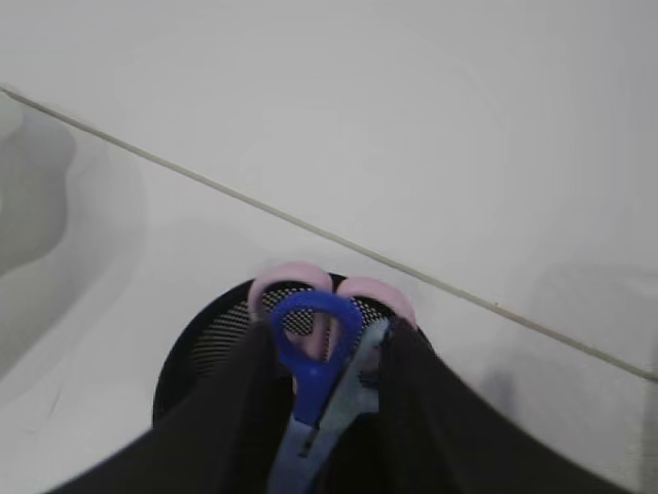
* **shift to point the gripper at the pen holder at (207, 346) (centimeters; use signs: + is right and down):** [-3.6, +2.3]
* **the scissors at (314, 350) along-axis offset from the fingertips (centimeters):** 2.2
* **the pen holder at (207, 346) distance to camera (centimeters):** 15.3
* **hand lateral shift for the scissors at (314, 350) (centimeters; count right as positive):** -0.3
